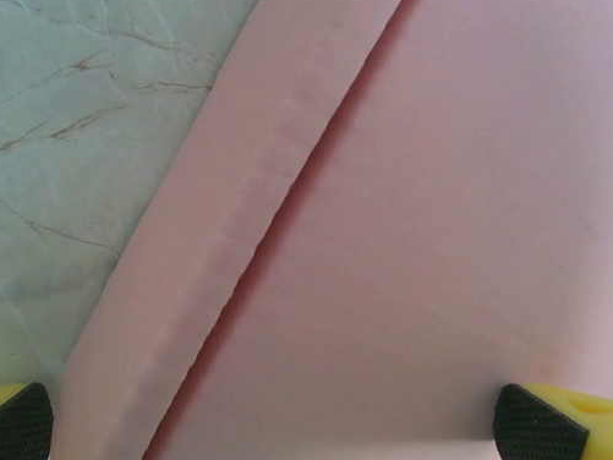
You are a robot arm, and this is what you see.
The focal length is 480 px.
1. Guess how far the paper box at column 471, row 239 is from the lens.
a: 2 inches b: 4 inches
b
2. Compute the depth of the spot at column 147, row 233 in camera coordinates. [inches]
3 inches
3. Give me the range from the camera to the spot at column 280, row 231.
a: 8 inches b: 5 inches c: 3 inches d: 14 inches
c
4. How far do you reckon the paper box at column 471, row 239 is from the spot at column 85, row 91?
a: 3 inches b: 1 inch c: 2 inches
a
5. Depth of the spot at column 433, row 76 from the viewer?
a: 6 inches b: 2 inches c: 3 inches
c
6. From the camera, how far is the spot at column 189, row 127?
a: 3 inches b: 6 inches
a
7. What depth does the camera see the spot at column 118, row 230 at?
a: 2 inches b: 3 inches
b
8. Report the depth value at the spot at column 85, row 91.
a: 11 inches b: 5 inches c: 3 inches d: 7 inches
c
